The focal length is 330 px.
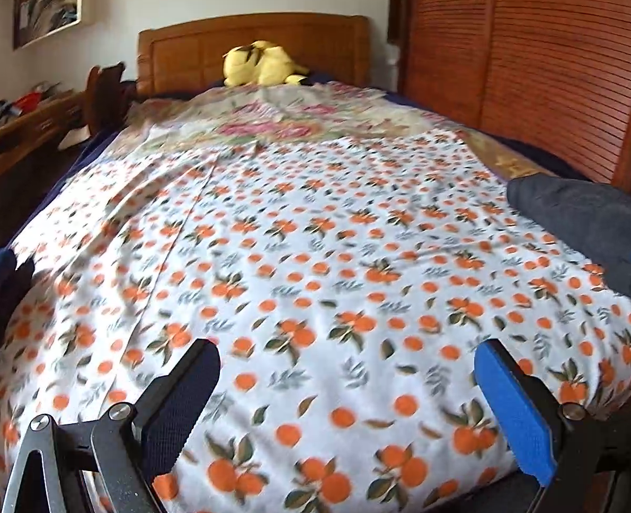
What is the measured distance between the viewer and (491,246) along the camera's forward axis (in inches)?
18.47

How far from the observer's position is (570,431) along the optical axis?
0.06 metres

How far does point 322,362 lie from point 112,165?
94.2 centimetres

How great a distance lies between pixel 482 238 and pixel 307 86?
1419 mm

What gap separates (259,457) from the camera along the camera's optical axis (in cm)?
22.3

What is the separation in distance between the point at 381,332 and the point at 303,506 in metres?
0.19

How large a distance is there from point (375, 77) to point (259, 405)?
2.21 metres

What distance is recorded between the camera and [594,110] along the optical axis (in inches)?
23.45

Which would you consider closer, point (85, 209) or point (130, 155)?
point (85, 209)

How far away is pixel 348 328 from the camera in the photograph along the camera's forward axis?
0.34m

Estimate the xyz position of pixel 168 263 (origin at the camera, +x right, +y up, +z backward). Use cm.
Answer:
(-22.0, -1.1, -45.1)

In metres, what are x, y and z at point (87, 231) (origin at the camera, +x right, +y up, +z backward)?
(-0.462, 0.049, -0.537)

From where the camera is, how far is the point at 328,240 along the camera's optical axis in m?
0.50

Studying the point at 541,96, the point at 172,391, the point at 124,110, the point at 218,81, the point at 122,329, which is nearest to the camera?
the point at 172,391

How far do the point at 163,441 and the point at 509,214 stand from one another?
2.155ft

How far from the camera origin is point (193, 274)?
17.09 inches

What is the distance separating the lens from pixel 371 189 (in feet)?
2.12

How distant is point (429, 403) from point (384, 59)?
2.25m

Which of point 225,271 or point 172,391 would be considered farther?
point 225,271

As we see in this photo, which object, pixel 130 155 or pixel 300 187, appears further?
pixel 130 155

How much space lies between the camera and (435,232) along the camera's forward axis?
509 millimetres

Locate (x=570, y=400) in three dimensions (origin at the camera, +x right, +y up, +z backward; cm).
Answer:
(25.8, -15.2, -23.5)

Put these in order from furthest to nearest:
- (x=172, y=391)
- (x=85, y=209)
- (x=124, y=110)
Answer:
1. (x=124, y=110)
2. (x=85, y=209)
3. (x=172, y=391)
